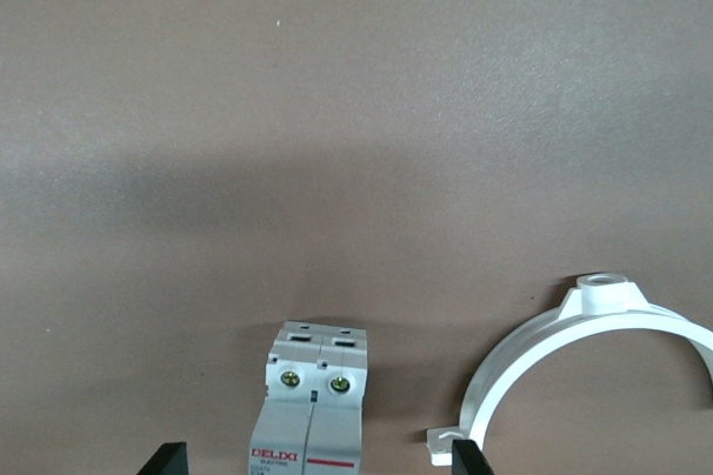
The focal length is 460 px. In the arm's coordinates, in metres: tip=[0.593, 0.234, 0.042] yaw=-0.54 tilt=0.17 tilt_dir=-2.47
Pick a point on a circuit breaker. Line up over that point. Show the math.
Circuit breaker: pixel (311, 459)
Going straight down, the gripper lands at: (319, 449)
Error right in the image: about -0.001 m
Error up in the image: about 0.008 m (measured in the arm's xy plane; from this camera angle, the point appears below the landing spot)
Image right, in the arm's axes = (cos(yaw), sin(yaw)) = (cos(-0.54), sin(-0.54)) = (0.858, -0.514)
Image up, in the arm's axes = (-sin(yaw), cos(yaw)) = (0.514, 0.858)
Move = error right * image right + error up * image up = -0.001 * (0.858, -0.514) + 0.008 * (0.514, 0.858) = (0.003, 0.007) m
New position = tip + move = (0.593, 0.234) + (0.003, 0.007) = (0.596, 0.241) m
Distance to move = sqrt(0.003^2 + 0.007^2) = 0.008 m
Lined up to begin with (within 0.02 m)? 0.008 < 0.02, so yes
